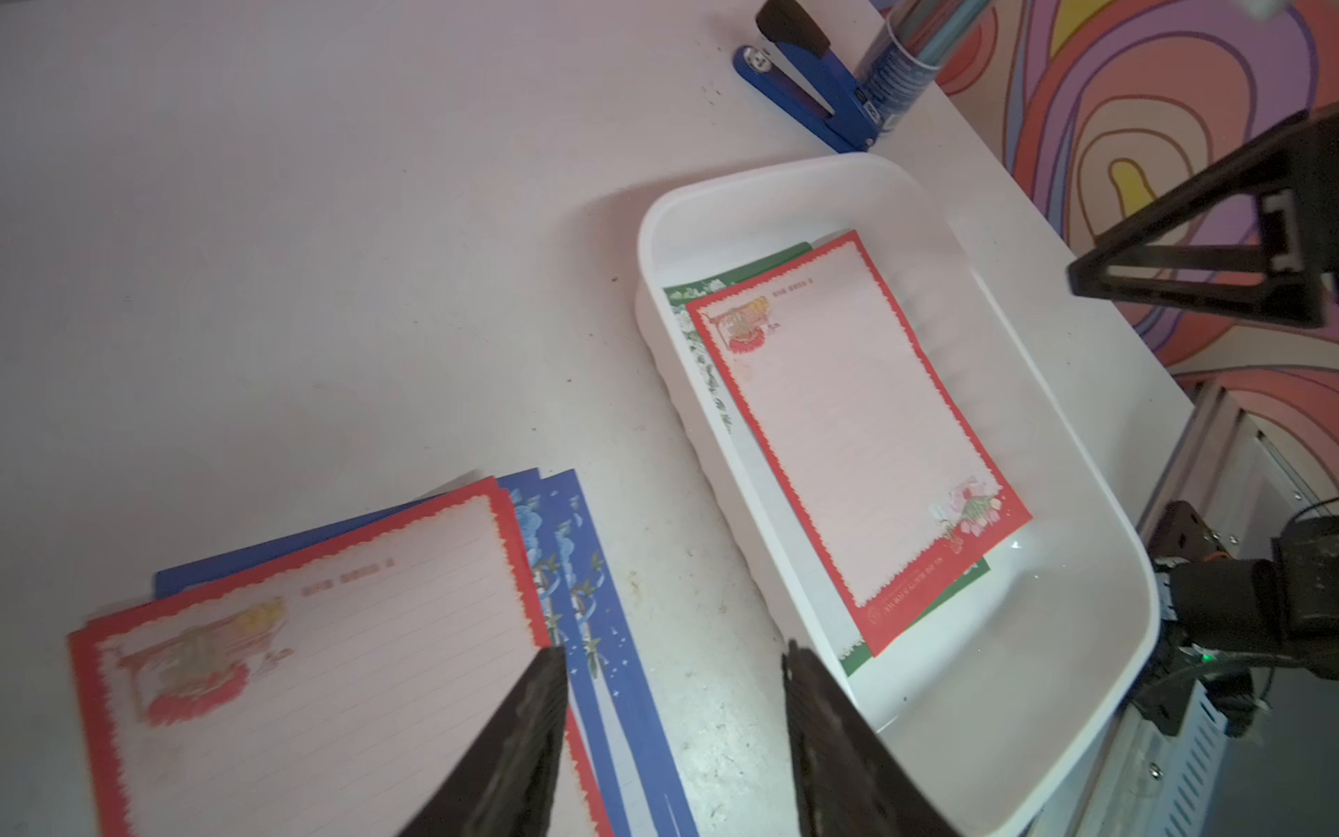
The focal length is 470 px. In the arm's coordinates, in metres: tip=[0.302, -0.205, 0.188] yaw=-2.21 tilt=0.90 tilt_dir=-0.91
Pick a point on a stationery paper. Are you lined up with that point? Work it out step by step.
Stationery paper: pixel (904, 501)
Going straight down, the gripper lands at: (569, 640)
Error right in the picture: about 0.232 m
Error up in the picture: about 0.082 m
Picture right, in the arm's axes = (cos(yaw), sin(yaw)) = (cos(-2.21), sin(-2.21)) = (-0.597, -0.803)
Picture up, in the arm's axes = (-sin(yaw), cos(yaw)) = (0.803, -0.597)
Move = error right * picture right + error up * picture up = 0.232 * (-0.597, -0.803) + 0.082 * (0.803, -0.597) = (-0.073, -0.235) m
New position = tip + move = (0.302, -0.205) + (-0.073, -0.235) = (0.229, -0.440) m
Distance to move = sqrt((-0.073)^2 + (-0.235)^2) = 0.246 m
Lined up (within 0.02 m)? 0.246 >= 0.02, so no
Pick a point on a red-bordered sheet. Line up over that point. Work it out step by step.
Red-bordered sheet: pixel (290, 695)
Going straight down, the gripper lands at: (569, 640)
Error right in the picture: about -0.119 m
Error up in the picture: about -0.017 m
Picture right, in the arm's axes = (cos(yaw), sin(yaw)) = (cos(-2.21), sin(-2.21)) = (-0.597, -0.803)
Picture up, in the arm's axes = (-sin(yaw), cos(yaw)) = (0.803, -0.597)
Move = error right * picture right + error up * picture up = -0.119 * (-0.597, -0.803) + (-0.017) * (0.803, -0.597) = (0.057, 0.106) m
New position = tip + move = (0.302, -0.205) + (0.057, 0.106) = (0.359, -0.099) m
Distance to move = sqrt(0.057^2 + 0.106^2) = 0.120 m
Already lined up (within 0.02 m)? 0.120 >= 0.02, so no
